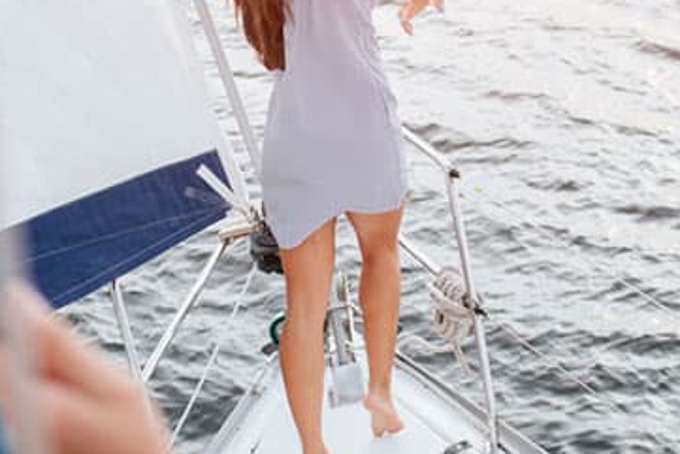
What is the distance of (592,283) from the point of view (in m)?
7.90

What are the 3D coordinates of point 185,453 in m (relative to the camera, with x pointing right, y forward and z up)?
(-0.73, 6.70, -1.08)

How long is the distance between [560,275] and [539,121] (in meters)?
2.66

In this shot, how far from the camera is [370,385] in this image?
3563 millimetres

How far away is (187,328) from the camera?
796cm

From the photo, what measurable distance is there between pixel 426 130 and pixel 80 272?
305 inches

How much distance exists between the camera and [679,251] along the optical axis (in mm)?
8195

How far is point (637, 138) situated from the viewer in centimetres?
987

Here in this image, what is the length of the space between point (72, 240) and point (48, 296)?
0.56 ft

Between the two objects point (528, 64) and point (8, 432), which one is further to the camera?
point (528, 64)

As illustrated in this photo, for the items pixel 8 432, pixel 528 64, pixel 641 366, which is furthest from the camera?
pixel 528 64

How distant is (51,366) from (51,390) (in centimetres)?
2

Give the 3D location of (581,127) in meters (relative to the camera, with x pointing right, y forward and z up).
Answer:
(1.86, 10.20, 0.77)

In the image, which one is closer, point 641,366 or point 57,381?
point 57,381

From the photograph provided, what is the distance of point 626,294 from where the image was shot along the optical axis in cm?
774

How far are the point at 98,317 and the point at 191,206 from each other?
5.10 meters

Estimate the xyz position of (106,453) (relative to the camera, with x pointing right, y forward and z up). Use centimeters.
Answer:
(-10, 59, -9)

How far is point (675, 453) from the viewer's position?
6.18m

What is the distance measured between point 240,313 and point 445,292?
14.6 feet

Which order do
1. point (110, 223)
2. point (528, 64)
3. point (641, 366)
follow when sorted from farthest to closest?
point (528, 64) → point (641, 366) → point (110, 223)

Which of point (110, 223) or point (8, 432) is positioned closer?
point (8, 432)

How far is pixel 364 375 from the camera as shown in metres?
3.85

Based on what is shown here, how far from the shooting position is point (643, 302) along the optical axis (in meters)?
7.65
